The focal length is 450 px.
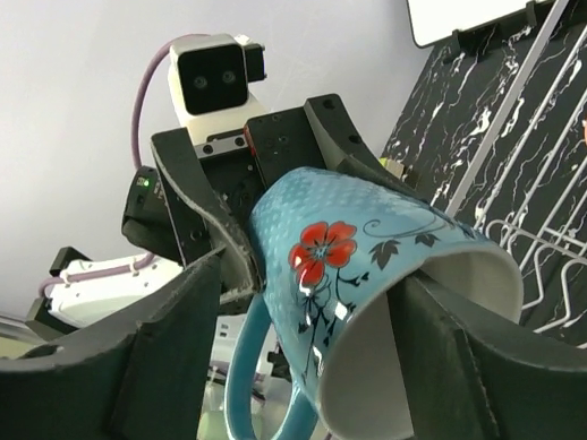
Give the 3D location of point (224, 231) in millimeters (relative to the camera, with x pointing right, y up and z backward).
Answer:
(-29, -5, -191)

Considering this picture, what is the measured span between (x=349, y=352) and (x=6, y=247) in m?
0.80

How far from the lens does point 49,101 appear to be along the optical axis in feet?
2.34

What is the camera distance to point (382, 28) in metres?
0.79

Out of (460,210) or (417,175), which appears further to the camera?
(417,175)

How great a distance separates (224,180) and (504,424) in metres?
0.23

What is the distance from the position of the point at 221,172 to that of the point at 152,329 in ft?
0.64

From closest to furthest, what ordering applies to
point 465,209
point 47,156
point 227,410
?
point 227,410 → point 465,209 → point 47,156

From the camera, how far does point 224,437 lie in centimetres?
75.8

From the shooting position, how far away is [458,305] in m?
0.10

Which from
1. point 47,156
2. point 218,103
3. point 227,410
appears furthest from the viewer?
point 47,156

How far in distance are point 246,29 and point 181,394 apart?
0.74 metres

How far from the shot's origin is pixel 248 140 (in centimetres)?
27.2

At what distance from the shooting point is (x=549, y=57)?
510mm

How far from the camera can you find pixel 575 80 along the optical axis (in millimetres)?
463

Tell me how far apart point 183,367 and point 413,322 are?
5.5 cm

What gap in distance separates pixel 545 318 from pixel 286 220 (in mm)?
342

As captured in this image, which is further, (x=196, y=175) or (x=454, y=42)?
(x=454, y=42)

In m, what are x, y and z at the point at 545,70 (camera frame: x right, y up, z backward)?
(0.299, 0.177, -0.509)

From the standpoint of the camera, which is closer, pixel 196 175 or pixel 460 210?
pixel 196 175

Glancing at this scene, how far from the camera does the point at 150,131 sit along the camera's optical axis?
29.73 inches

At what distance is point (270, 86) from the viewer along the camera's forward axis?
0.78 metres

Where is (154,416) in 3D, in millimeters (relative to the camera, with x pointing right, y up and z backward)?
(-26, -37, -85)
